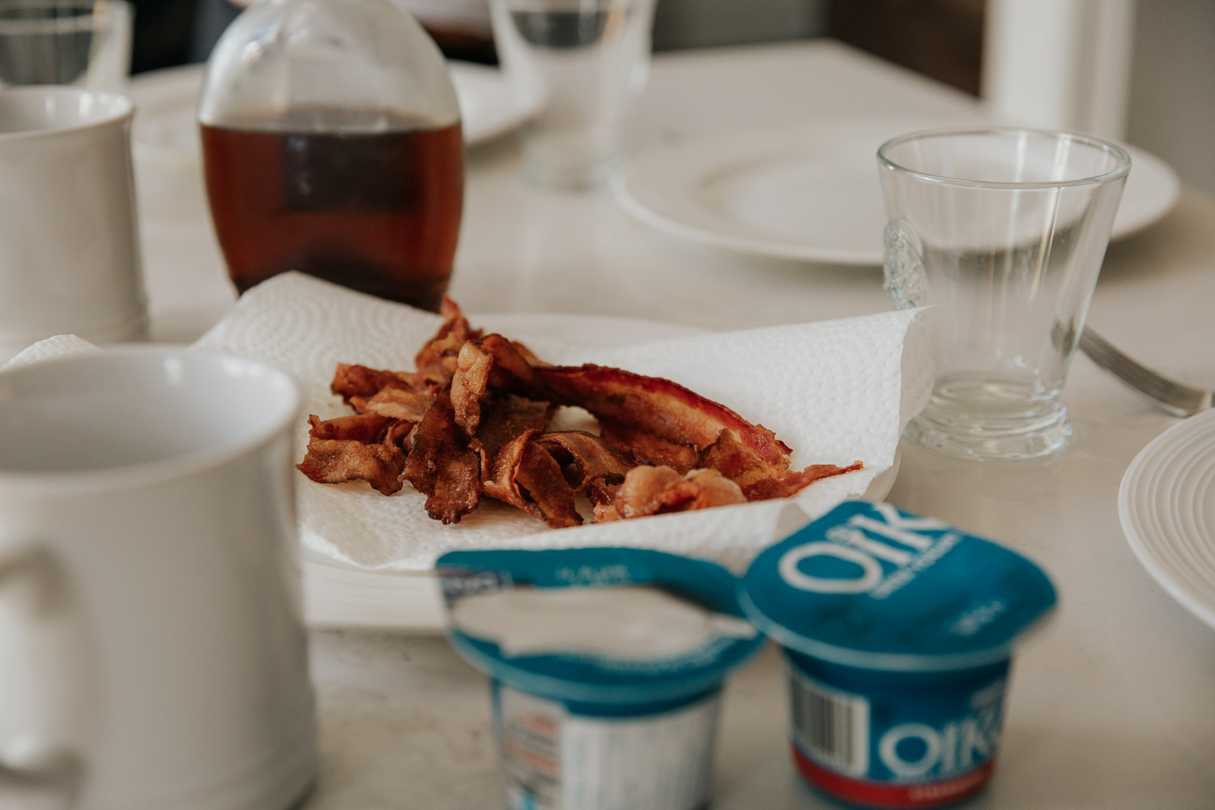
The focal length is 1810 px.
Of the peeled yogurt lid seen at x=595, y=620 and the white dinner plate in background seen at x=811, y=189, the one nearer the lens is the peeled yogurt lid.
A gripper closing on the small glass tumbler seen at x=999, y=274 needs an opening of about 7.8 cm.
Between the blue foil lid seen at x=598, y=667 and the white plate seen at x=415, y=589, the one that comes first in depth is the blue foil lid.
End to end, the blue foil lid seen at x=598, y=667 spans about 8.1 cm.
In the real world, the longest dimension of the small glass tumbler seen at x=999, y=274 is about 12.2 cm.
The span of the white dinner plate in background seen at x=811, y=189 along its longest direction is 30.8 cm.
